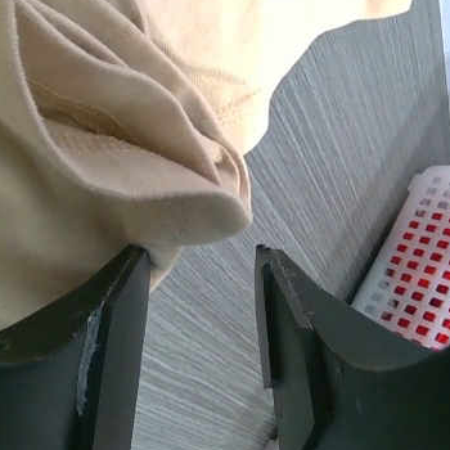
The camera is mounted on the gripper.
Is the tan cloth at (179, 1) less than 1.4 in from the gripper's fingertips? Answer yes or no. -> no
